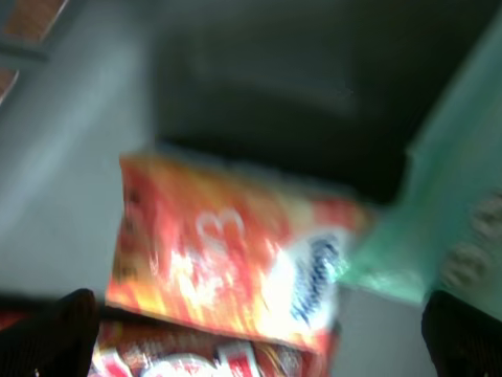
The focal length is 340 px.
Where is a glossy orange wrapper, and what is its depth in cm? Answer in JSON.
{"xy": [235, 244], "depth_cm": 9.6}
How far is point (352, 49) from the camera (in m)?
0.103
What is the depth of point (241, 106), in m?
0.111
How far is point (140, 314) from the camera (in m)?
0.135
